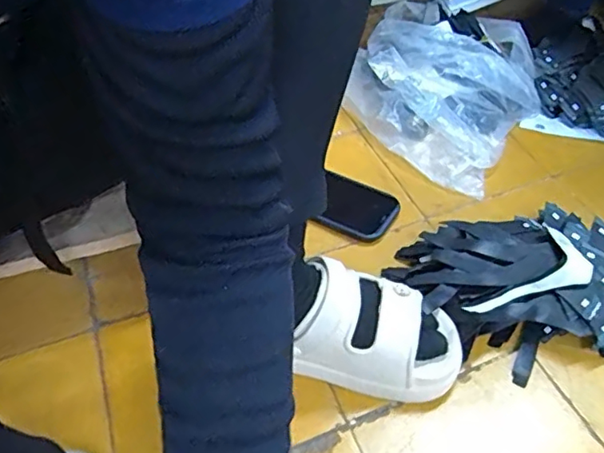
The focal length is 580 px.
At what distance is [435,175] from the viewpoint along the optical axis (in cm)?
74.0

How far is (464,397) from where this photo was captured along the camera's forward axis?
538 millimetres

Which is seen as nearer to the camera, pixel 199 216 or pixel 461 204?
pixel 199 216

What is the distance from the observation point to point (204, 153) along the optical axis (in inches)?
10.30

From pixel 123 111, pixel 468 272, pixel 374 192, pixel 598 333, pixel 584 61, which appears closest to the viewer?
pixel 123 111

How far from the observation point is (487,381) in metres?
0.547

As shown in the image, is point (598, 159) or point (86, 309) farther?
point (598, 159)

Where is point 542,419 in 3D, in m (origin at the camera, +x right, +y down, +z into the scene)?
(0.220, 0.176, 0.517)

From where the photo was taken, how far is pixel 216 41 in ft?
0.760

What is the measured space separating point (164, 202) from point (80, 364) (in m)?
0.371

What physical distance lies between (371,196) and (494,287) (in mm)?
207

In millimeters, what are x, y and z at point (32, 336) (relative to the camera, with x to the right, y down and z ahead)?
(-265, 108, 599)

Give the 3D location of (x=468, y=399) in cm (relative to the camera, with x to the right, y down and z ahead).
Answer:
(15.7, 16.2, 53.6)

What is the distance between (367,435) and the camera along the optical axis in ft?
1.714

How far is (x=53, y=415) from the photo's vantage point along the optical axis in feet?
1.788

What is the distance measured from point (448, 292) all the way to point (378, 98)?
0.336 m

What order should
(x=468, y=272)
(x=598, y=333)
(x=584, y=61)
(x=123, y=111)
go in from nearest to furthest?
(x=123, y=111) < (x=598, y=333) < (x=468, y=272) < (x=584, y=61)

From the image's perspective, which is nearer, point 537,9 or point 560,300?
point 560,300

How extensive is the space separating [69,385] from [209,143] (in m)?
0.402

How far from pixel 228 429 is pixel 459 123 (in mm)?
595

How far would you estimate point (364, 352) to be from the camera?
1.670ft

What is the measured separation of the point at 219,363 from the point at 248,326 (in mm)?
22

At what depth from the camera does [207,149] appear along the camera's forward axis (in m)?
0.261
